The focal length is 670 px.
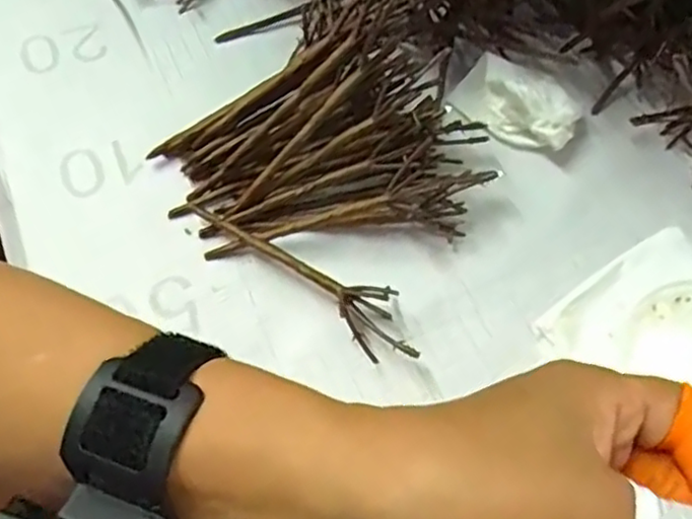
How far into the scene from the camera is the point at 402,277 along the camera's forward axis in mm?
335

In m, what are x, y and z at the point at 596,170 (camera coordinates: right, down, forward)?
(0.140, -0.050, 0.373)

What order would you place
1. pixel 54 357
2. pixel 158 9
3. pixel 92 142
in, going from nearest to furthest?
1. pixel 54 357
2. pixel 92 142
3. pixel 158 9

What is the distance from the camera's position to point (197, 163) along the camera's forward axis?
36.3 cm

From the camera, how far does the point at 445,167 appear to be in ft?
1.188

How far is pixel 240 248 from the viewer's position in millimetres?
341

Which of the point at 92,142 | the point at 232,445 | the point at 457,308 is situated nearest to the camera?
the point at 232,445

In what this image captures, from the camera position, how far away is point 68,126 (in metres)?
0.378

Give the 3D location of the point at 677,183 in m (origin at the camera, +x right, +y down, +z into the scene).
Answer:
(0.185, -0.042, 0.371)

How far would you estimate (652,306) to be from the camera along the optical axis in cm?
32.8

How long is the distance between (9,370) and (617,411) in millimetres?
188

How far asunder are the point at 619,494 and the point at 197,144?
27.8 centimetres

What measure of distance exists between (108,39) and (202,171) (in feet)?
0.446

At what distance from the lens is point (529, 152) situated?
37.9 centimetres

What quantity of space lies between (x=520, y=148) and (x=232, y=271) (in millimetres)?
176

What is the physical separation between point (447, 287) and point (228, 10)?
23.6cm

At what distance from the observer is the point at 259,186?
34.4cm

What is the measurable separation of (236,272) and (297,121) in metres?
0.084

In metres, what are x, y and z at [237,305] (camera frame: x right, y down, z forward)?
(-0.054, 0.023, 0.335)

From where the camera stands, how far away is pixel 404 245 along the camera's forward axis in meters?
0.346

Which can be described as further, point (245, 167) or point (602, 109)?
point (602, 109)

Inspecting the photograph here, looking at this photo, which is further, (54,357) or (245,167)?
(245,167)

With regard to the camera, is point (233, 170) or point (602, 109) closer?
point (233, 170)
